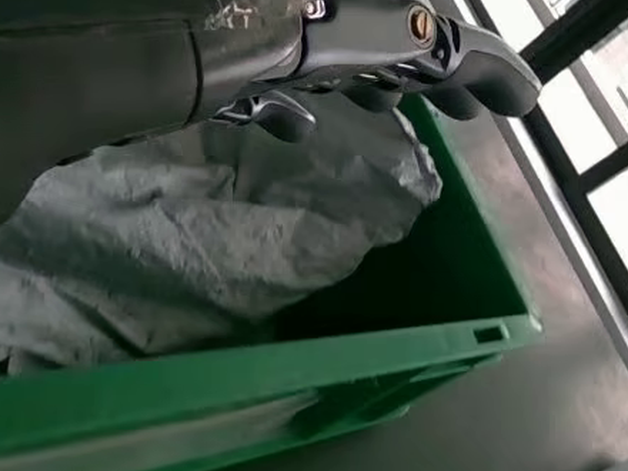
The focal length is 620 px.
- depth of point [263, 163]: 316 mm
- point [378, 313] camera range: 379 mm
- point [283, 191] camera range: 315 mm
- depth of point [374, 129]: 321 mm
- point [374, 129] distance from point [283, 191]: 58 mm
- camera depth of point [374, 152]: 320 mm
- Euclidean point [263, 163]–point [374, 152]: 57 mm
- point [378, 313] → point [224, 220] length: 129 mm
